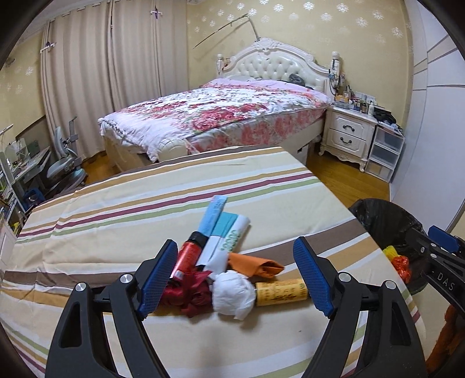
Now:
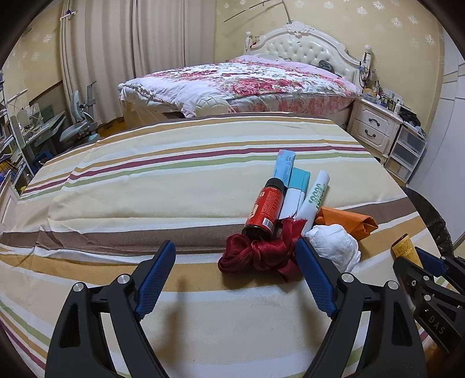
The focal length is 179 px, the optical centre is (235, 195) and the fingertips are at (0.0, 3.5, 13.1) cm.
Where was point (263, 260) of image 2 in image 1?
[169, 302]
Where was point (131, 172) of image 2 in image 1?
[99, 224]
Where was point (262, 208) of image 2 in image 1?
[177, 260]
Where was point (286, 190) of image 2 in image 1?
[207, 239]
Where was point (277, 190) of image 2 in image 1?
[194, 244]
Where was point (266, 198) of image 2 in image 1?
[182, 251]
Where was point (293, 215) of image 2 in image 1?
[206, 262]
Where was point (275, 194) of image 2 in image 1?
[190, 248]
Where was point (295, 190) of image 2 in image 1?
[215, 237]
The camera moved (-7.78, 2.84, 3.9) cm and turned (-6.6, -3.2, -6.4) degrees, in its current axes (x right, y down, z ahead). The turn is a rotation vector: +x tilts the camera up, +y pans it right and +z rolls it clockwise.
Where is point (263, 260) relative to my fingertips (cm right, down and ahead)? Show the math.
Match in image 1: (169, 302)
Lens distortion: too large to triangulate
Estimated depth ≈ 11.3 cm
Right of the camera ≈ 1.9 cm
Down from the camera ≈ 4.4 cm
From the fingertips = (right, down, depth) - fingertips = (1.9, 4.4, 11.3) - (0.0, 3.5, 13.1) = (1.9, 0.9, -1.8) cm
Is that point where the fingertips would close? yes
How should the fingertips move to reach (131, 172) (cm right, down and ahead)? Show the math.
Match in image 1: (99, 224)
Lens distortion: too large to triangulate
Estimated depth ≈ 21.1 cm
Right of the camera ≈ -14.0 cm
Down from the camera ≈ -3.1 cm
From the fingertips = (right, down, depth) - fingertips = (-14.0, -3.1, 21.1) - (0.0, 3.5, 13.1) = (-14.0, -6.6, 8.0) cm
Is that point where the fingertips would close? no
